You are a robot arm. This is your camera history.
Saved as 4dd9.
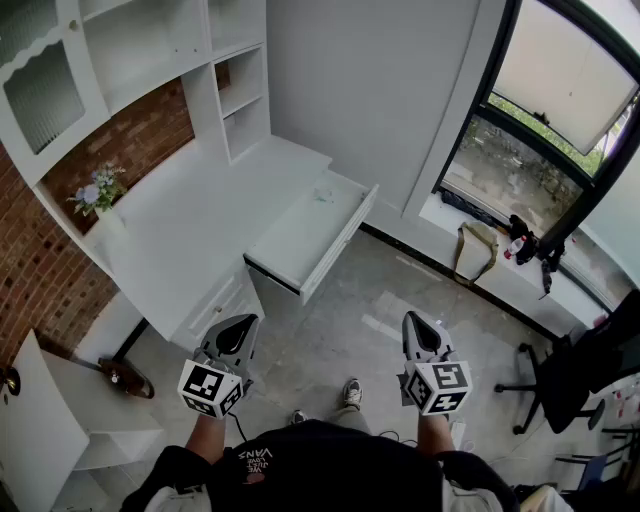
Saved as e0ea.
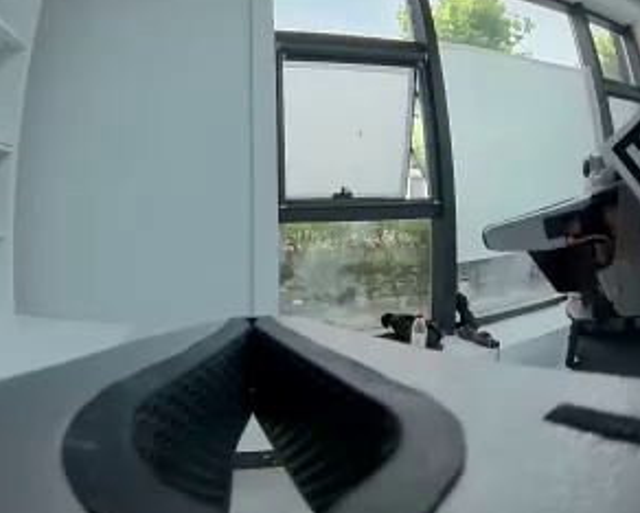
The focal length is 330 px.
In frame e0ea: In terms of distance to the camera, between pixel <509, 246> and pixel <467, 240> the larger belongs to pixel <467, 240>.
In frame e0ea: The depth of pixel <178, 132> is 44.3 inches.
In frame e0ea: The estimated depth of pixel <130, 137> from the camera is 42.2 inches.
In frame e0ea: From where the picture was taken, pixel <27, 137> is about 37.1 inches away.
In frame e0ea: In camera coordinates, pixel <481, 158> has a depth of 75.4 inches.
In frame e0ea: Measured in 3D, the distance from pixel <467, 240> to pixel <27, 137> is 90.2 inches.
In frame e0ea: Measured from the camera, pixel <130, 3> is 37.9 inches away.
